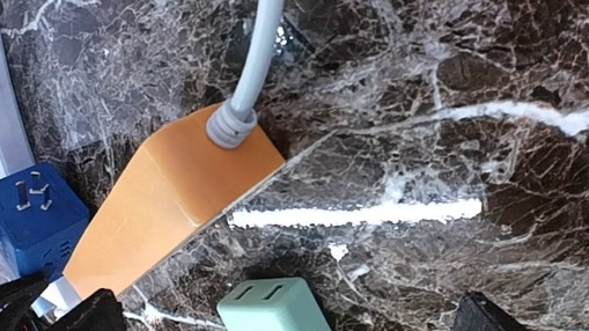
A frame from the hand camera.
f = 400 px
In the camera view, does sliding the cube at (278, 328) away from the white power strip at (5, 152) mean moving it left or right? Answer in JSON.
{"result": "right"}
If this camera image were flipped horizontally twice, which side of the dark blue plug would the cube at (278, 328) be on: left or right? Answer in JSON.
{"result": "right"}
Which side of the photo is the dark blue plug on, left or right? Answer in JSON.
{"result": "left"}
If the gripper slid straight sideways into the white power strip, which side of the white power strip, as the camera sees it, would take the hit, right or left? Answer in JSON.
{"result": "right"}
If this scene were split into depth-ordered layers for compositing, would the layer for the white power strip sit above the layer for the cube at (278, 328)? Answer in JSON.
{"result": "no"}
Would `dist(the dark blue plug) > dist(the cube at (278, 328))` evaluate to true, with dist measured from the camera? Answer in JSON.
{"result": "yes"}
